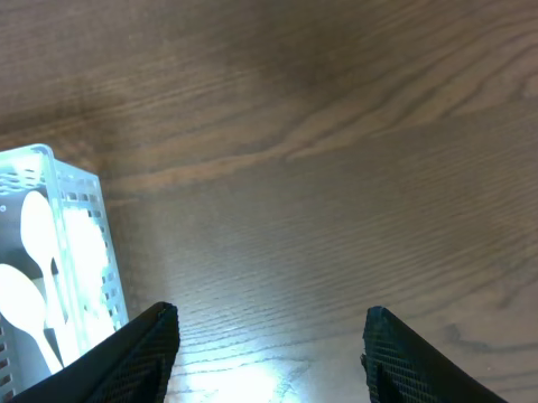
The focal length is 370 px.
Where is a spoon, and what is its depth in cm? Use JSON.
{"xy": [17, 296], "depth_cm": 30.4}
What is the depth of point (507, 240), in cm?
32.6
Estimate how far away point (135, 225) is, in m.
0.327
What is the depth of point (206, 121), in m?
0.330
